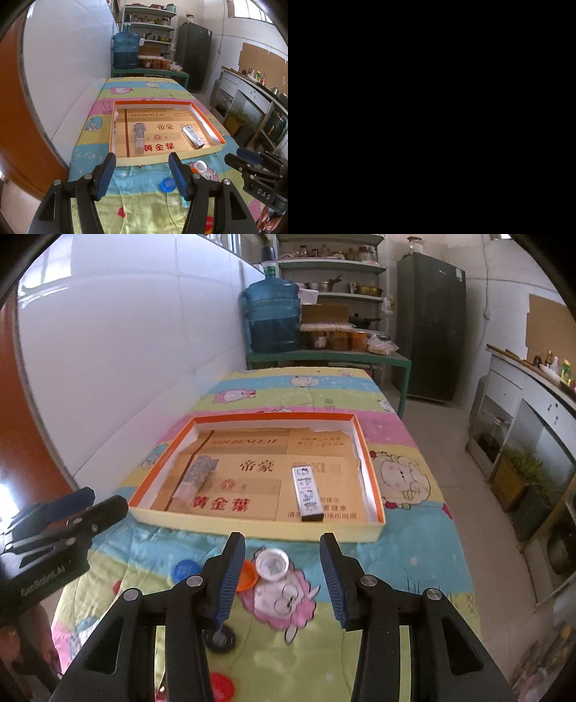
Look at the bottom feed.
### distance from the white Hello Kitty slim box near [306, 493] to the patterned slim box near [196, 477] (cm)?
14.5

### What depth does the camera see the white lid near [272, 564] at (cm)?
20.4

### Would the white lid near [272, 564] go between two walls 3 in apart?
Yes.

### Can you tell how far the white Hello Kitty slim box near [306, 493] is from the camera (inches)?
9.9

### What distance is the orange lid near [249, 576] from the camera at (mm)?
188

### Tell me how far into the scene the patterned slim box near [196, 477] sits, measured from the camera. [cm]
27.8

